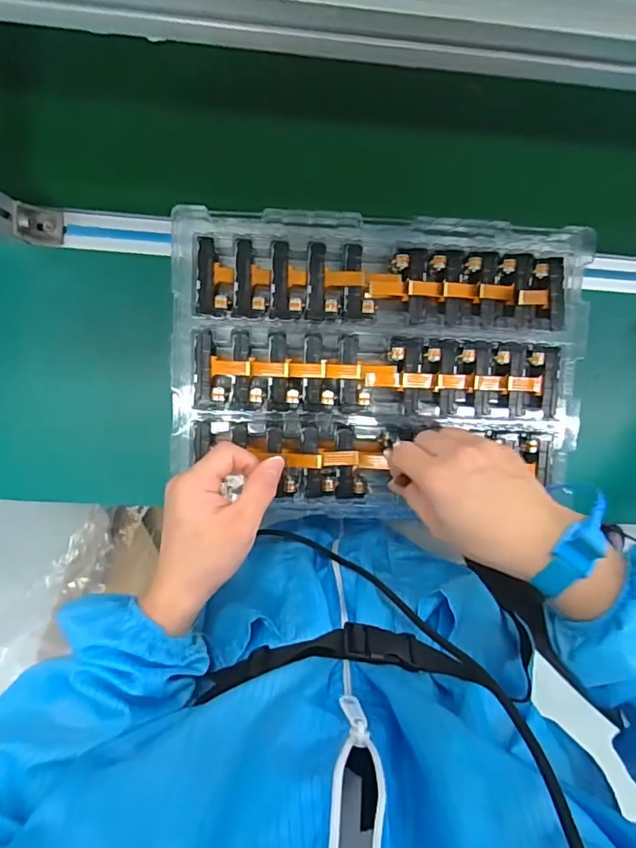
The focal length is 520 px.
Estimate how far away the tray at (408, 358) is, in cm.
49.4
